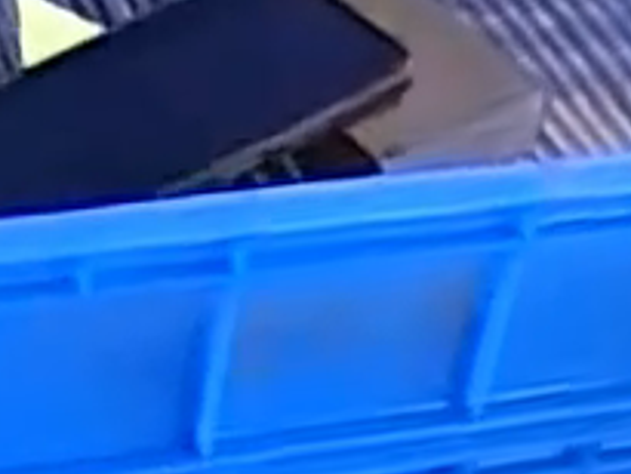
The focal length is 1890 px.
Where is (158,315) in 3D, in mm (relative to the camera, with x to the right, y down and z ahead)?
(-46, 23, 553)

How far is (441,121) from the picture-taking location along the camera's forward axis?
0.605 metres

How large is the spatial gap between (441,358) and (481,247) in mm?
48

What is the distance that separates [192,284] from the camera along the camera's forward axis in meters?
0.547

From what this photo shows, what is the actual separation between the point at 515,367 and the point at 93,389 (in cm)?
14.4

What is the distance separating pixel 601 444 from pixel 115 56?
212 mm

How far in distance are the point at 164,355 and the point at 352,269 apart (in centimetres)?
6.2

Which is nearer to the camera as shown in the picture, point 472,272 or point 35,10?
point 472,272

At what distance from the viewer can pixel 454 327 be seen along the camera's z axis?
1.985 feet

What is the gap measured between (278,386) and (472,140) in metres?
0.099

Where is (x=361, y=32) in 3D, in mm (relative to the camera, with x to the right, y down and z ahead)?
(15, -65, 604)

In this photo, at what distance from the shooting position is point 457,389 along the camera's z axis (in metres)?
0.625

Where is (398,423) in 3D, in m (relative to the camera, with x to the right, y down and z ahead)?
(0.026, 0.060, 0.621)

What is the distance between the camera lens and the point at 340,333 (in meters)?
0.587

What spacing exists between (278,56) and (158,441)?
12.7 centimetres

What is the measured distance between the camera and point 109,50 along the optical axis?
0.602 m

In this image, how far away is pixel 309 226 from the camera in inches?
21.41

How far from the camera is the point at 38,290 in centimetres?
52.2

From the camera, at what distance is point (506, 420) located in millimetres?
637
